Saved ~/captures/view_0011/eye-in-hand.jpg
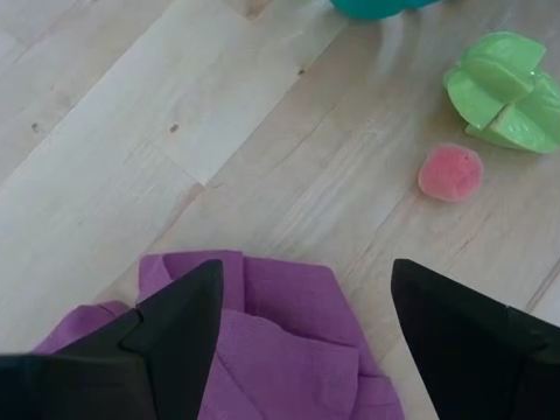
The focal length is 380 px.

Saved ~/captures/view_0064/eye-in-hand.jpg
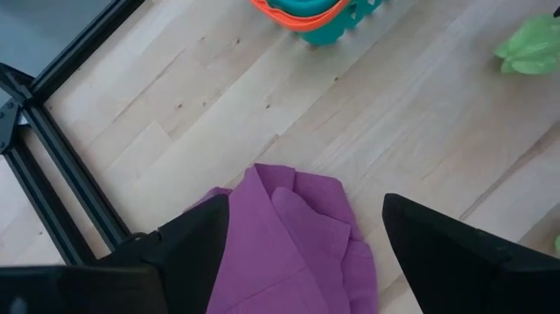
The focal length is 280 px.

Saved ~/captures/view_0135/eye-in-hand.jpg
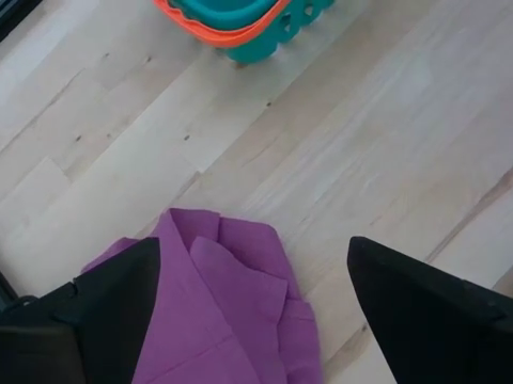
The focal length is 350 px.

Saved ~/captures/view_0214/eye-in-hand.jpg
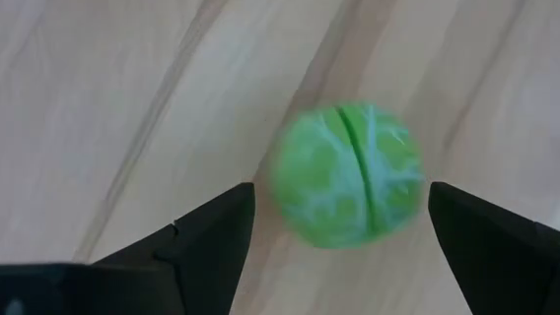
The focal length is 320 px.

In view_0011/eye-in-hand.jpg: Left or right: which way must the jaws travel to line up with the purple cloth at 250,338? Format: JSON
{"result": "left"}
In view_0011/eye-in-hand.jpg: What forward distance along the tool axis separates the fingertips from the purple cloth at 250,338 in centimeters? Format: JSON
{"result_cm": 2.9}
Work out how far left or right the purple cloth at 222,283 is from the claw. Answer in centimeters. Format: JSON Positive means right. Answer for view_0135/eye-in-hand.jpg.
{"right_cm": -1.2}
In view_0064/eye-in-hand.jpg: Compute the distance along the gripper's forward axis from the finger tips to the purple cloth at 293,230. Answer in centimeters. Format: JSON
{"result_cm": 10.7}
